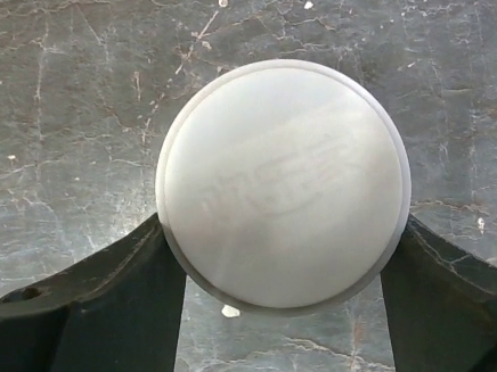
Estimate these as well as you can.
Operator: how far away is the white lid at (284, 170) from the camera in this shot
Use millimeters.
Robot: 110 mm
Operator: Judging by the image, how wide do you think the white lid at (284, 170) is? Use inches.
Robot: 2.5 in
